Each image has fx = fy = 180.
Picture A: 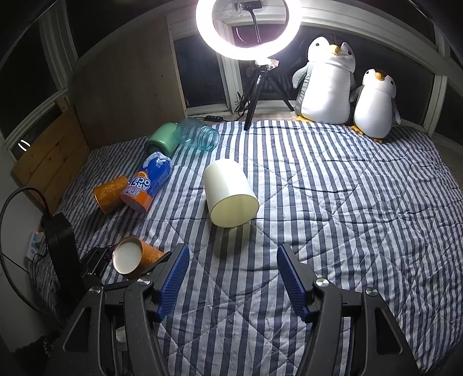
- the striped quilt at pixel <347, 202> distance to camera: 285 millimetres.
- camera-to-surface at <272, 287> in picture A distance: 227 millimetres.
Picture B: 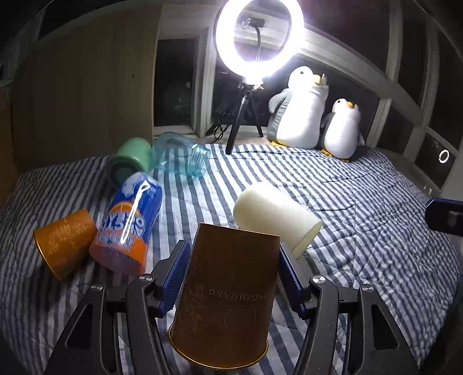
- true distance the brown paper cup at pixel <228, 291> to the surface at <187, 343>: 43 millimetres.
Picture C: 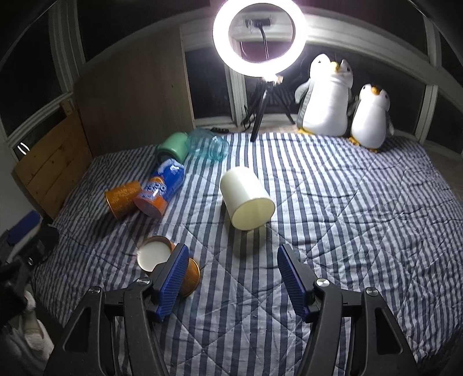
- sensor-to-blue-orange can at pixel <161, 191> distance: 344 millimetres.
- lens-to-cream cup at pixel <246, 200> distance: 271 millimetres.
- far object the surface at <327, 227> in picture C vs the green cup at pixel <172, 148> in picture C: The green cup at pixel <172, 148> in picture C.
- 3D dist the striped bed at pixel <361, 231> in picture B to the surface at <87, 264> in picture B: 461 millimetres.
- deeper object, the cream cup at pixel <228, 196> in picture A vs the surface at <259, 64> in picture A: The surface at <259, 64> in picture A.
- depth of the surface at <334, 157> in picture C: 427 millimetres.
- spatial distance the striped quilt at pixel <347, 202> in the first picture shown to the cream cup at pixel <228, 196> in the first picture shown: 224 millimetres.
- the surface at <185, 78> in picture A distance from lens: 544 millimetres.
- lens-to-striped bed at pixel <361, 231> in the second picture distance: 276 millimetres.
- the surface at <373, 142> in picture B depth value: 759 millimetres.
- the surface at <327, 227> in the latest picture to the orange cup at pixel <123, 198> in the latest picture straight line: 426 millimetres.
